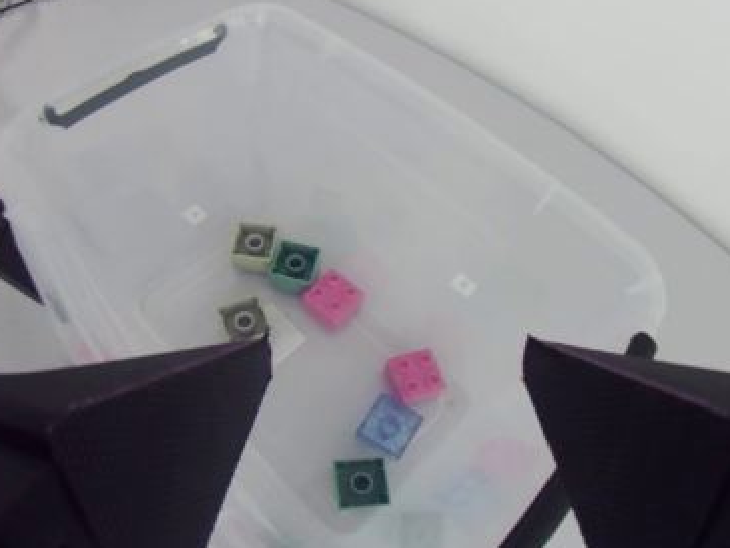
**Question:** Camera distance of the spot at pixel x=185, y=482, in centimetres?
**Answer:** Roughly 6.8 centimetres.

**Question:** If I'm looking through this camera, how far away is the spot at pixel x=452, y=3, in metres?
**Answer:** About 0.481 metres.

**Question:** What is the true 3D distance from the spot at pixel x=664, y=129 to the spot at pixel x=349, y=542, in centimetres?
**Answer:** Roughly 49.0 centimetres.

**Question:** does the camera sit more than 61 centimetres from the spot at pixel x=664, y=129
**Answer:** nope

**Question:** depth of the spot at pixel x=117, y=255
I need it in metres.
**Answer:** It's 0.340 metres away.

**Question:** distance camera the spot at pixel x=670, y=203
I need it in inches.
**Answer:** I'd estimate 17.6 inches.

